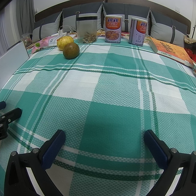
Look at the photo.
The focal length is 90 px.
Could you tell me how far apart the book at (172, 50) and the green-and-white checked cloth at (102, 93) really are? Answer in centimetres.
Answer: About 38.1cm apart.
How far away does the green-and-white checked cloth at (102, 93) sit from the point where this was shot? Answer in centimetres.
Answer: Depth: 15.1cm.
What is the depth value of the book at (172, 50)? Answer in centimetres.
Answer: Roughly 26.0cm from the viewpoint.
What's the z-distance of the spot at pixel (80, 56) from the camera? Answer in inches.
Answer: I'd say 9.6in.
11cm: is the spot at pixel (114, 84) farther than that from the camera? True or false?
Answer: True.
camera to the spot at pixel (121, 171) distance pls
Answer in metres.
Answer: It's 0.078m away.
